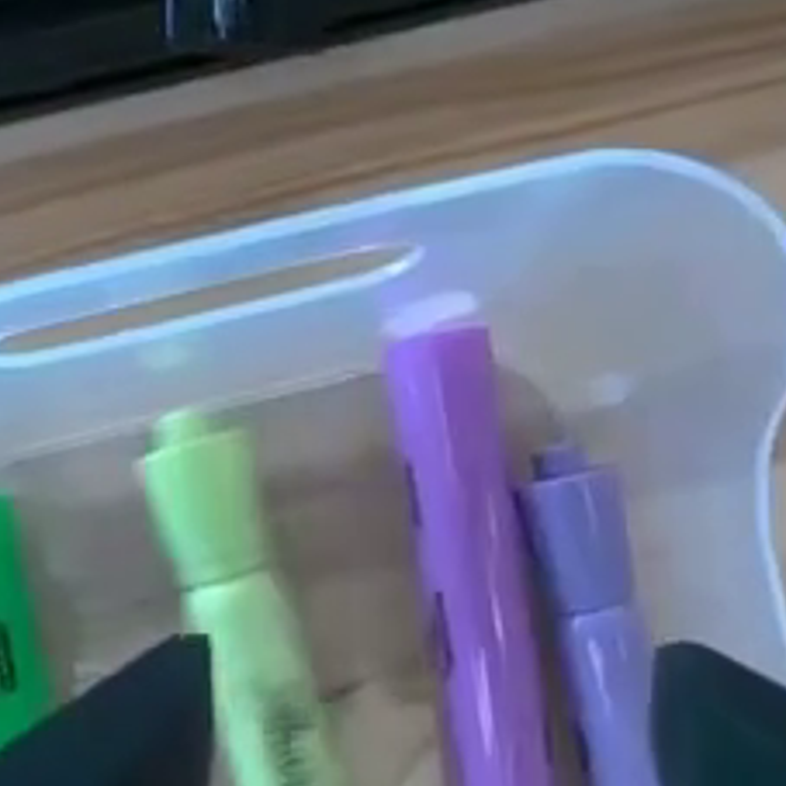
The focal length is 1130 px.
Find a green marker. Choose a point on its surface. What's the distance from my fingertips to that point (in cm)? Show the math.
Where the fingertips would meet: pixel (458, 702), depth ≈ 11.0 cm
Green marker: pixel (195, 472), depth ≈ 18.8 cm
Forward = object depth − fingertip depth = 18.8 − 11.0 = 7.8 cm
Right of the fingertips ≈ -3.7 cm
Down from the fingertips ≈ -2.5 cm
Straight-line distance = √(forward² + right² + down²) = √(7.8² + (-3.7)² + (-2.5)²) = 9.0 cm
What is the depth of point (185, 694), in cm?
9.1
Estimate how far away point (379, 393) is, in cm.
20.4
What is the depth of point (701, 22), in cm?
20.7
